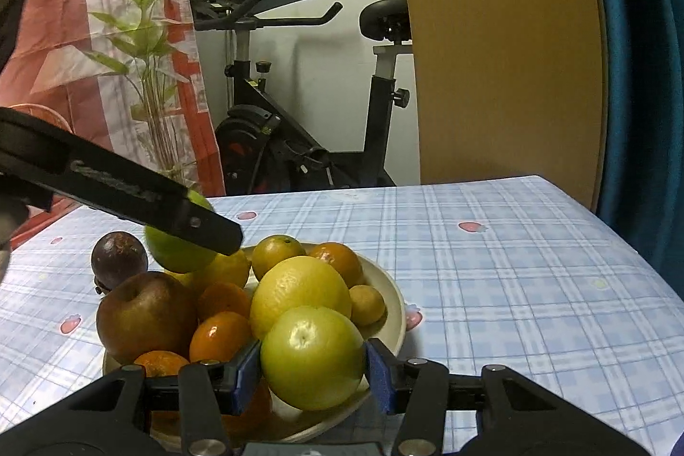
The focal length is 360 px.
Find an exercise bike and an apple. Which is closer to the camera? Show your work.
Exercise bike: at (267, 150), depth ~ 119.5 cm
Apple: at (312, 351), depth ~ 12.0 cm
Comparison: 12.0 < 119.5
Closer to the camera: apple
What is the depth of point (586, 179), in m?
0.393
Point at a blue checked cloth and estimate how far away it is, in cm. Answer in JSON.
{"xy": [506, 271], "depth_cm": 26.3}
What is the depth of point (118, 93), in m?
0.890
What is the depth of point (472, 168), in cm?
51.6
